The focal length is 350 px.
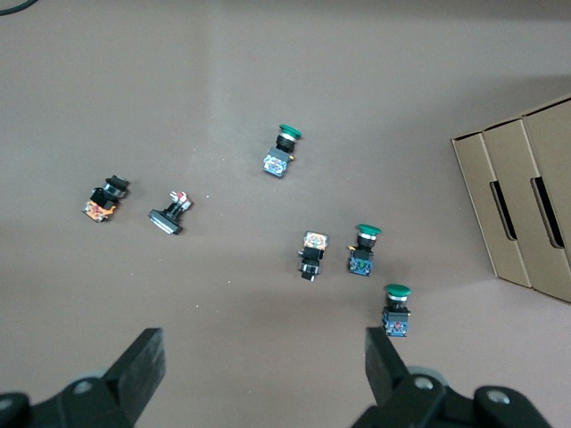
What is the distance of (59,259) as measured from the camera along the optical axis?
57.3 cm

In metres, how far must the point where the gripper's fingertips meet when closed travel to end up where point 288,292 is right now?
0.411

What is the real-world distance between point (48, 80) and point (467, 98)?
681mm

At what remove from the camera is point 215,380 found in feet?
1.897

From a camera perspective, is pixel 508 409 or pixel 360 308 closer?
pixel 508 409

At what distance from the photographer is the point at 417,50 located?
547mm

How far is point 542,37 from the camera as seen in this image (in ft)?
1.779

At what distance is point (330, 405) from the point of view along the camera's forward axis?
0.576 meters

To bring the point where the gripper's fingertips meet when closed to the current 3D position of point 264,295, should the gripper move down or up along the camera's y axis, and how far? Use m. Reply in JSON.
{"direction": "down", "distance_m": 0.073}

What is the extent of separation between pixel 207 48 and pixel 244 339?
0.479 metres

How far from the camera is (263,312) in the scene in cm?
57.1

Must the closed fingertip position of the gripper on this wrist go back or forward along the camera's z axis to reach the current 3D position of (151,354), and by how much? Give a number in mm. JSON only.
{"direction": "back", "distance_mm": 26}

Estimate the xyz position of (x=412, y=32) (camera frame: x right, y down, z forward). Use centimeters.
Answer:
(19.9, -29.2, 54.6)

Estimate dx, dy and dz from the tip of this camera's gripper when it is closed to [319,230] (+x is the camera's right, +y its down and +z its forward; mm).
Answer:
(63, -35, 399)

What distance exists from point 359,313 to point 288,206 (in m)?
0.211

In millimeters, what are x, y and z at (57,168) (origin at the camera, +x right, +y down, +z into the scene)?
(-380, -78, 565)

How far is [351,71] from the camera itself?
0.550 meters

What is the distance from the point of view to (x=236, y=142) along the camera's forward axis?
0.558m

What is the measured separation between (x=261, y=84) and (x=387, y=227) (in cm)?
30.8

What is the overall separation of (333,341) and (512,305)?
0.301 metres

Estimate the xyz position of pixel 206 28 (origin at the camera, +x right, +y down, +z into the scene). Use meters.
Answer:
(-0.131, -0.302, 0.551)

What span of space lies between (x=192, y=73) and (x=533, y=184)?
0.508 metres

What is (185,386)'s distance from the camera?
57.9 centimetres

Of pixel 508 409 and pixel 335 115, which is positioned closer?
pixel 508 409
